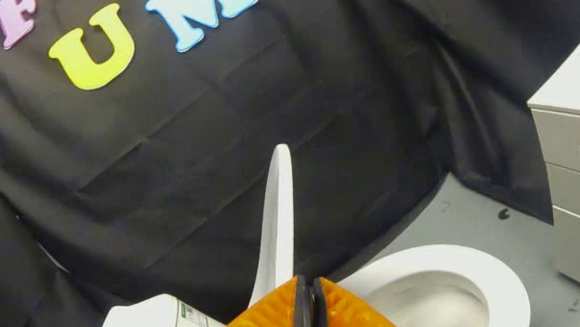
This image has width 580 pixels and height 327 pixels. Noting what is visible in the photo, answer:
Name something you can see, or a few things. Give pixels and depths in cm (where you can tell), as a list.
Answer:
- toilet lid (276, 224)
- toilet bowl (450, 306): 41.6 cm

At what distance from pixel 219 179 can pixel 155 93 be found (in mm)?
420

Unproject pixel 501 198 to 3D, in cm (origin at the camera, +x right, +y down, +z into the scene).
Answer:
(76.0, 15.6, 94.9)

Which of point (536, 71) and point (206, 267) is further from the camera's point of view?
point (206, 267)

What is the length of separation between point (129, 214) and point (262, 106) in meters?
0.665

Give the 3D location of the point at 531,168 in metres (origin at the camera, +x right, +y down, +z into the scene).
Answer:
(0.850, 0.032, 0.878)

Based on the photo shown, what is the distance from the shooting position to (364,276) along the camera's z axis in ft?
1.654

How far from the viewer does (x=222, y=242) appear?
1.113 meters

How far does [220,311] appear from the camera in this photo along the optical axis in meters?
1.111

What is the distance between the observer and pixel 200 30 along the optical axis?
3.390ft

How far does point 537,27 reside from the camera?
0.643m

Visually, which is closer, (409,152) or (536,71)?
(536,71)

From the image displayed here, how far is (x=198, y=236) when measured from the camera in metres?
1.090

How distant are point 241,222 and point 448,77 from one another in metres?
1.014

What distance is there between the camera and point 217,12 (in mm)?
1039

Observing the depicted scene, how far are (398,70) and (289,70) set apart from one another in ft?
1.491

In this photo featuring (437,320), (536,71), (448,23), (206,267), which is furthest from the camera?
(206,267)

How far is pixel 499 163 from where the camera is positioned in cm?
100.2
